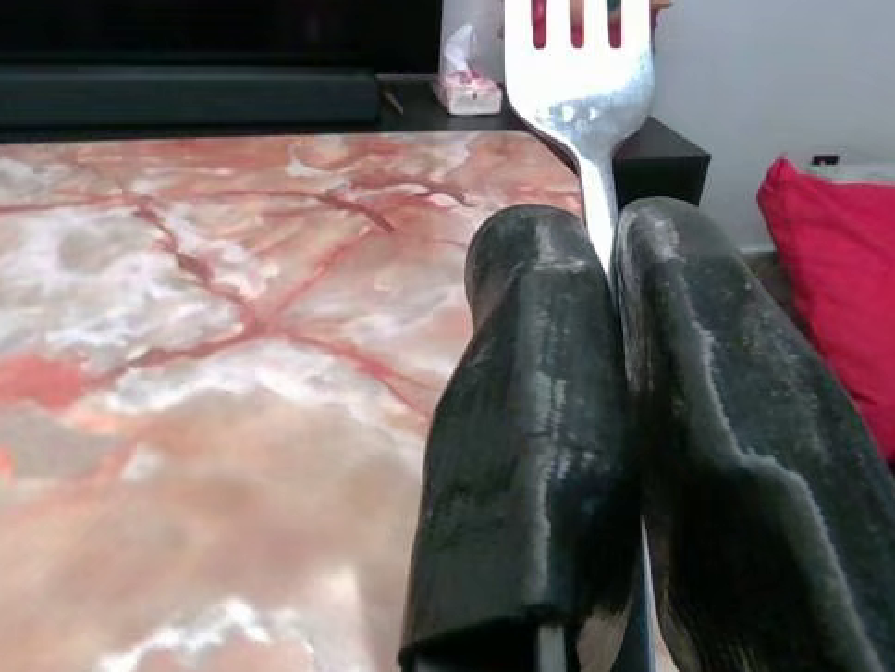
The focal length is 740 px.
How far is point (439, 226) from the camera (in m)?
0.56
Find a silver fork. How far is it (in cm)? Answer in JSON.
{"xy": [585, 95], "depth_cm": 11.9}
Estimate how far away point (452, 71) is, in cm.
129.9
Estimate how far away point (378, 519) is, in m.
0.31
